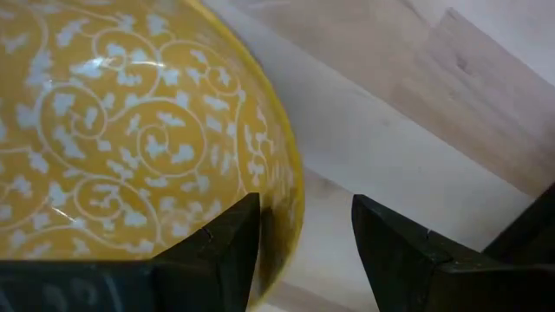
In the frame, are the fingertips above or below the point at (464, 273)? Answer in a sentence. In the frame, the fingertips are above the point at (464, 273).
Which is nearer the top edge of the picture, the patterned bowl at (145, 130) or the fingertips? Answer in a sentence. The patterned bowl at (145, 130) is nearer the top of the picture than the fingertips.
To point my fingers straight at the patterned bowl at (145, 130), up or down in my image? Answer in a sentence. Move the hand up.
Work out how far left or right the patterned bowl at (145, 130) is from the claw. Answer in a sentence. My estimate is 7 cm left.
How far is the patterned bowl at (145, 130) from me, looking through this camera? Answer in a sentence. I'd estimate 12 cm.
